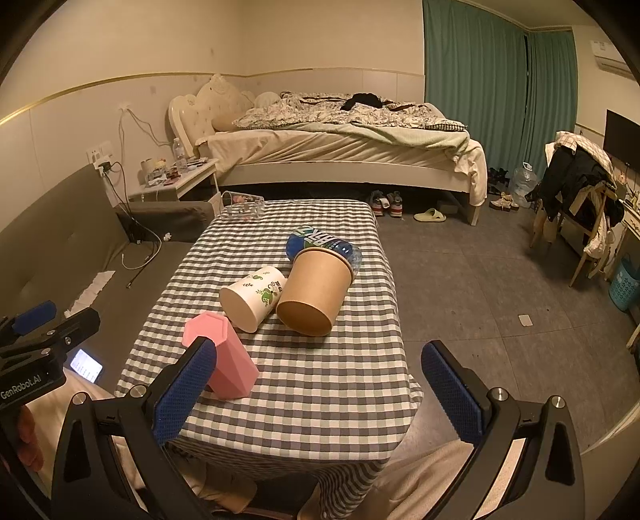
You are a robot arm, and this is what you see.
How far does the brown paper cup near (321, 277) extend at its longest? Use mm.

114 millimetres

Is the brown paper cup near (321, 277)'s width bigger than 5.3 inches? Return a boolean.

false

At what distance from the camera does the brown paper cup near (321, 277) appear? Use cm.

30.0 centimetres

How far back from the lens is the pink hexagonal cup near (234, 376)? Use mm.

230 millimetres

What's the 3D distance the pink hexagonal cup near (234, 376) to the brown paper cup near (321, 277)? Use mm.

154 millimetres

